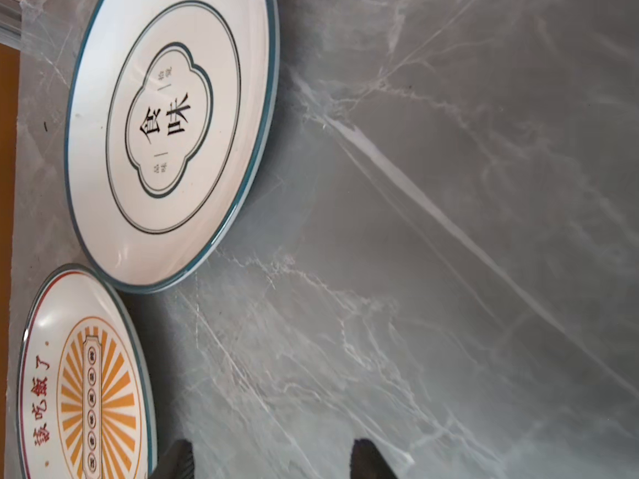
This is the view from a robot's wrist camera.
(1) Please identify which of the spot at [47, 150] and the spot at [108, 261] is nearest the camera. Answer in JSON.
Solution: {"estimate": "spot at [108, 261]"}
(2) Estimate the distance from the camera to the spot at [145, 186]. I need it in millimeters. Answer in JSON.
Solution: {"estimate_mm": 233}
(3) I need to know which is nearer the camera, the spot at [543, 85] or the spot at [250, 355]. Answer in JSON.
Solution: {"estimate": "spot at [543, 85]"}
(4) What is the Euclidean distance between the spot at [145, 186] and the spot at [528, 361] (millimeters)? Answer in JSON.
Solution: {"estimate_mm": 221}
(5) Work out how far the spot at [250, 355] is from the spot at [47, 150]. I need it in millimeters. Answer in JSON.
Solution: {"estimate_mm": 306}
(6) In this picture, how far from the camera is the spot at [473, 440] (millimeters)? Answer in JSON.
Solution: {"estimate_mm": 131}
